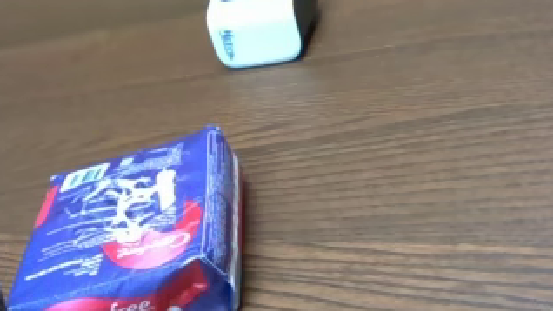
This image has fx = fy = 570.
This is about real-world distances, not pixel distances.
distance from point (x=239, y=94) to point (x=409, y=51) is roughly 156 mm
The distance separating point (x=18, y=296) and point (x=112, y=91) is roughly 342 mm.
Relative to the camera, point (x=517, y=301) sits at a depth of 272 mm.
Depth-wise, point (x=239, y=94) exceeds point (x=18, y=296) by 210 mm.
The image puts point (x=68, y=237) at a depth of 329 mm.
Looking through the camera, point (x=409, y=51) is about 475 mm away.
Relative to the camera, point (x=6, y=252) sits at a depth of 442 mm.
